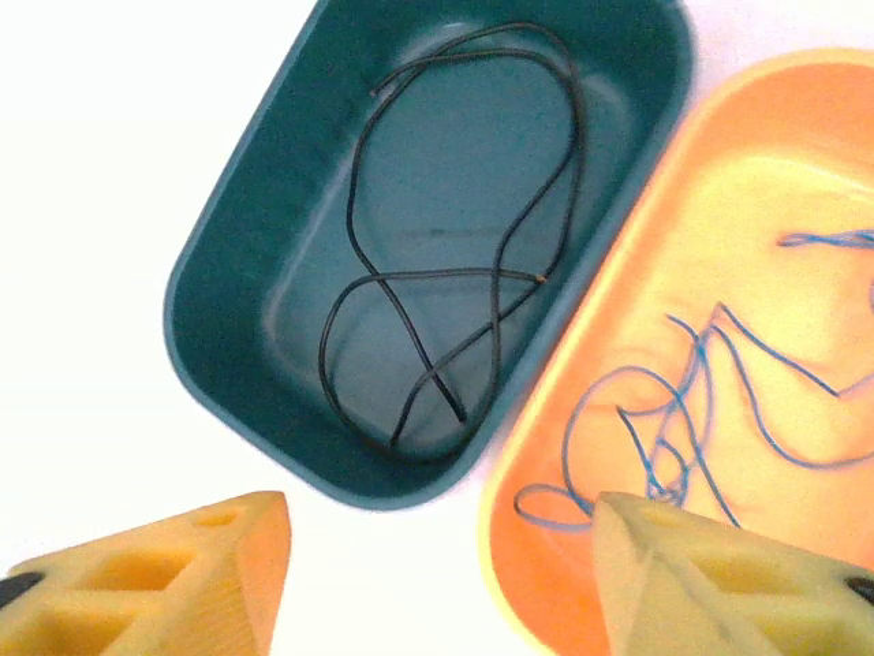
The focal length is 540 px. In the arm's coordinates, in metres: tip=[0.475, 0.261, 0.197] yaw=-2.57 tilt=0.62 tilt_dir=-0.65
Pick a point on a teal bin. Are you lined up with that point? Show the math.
Teal bin: at (219, 369)
Where the gripper would land, going straight down: (510, 451)
Error right in the picture ≈ -0.143 m
Error up in the picture ≈ 0.031 m
Picture right, in the arm's axes = (cos(yaw), sin(yaw)) = (cos(-2.57), sin(-2.57)) = (-0.841, -0.541)
Picture up, in the arm's axes = (-sin(yaw), cos(yaw)) = (0.541, -0.841)
Move = error right × picture right + error up × picture up = -0.143 × (-0.841, -0.541) + 0.031 × (0.541, -0.841) = (0.137, 0.051) m
Target = tip + move = (0.475, 0.261) + (0.137, 0.051) = (0.612, 0.312) m
Length of the move = √(0.137² + 0.051²) = 0.146 m
Lined up (within 0.02 m)? 0.146 ≥ 0.02, so no
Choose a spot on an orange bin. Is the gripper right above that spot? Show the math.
Orange bin: at (765, 178)
Where the gripper would land, going straight down: (510, 451)
Error right in the picture ≈ 0.110 m
Error up in the picture ≈ 0.119 m
Picture right, in the arm's axes = (cos(yaw), sin(yaw)) = (cos(-2.57), sin(-2.57)) = (-0.841, -0.541)
Picture up, in the arm's axes = (-sin(yaw), cos(yaw)) = (0.541, -0.841)
Move = error right × picture right + error up × picture up = 0.110 × (-0.841, -0.541) + 0.119 × (0.541, -0.841) = (-0.028, -0.160) m
Target = tip + move = (0.475, 0.261) + (-0.028, -0.160) = (0.447, 0.101) m
Length of the move = √((-0.028)² + (-0.160)²) = 0.162 m
Lined up (within 0.02 m)? 0.162 ≥ 0.02, so no
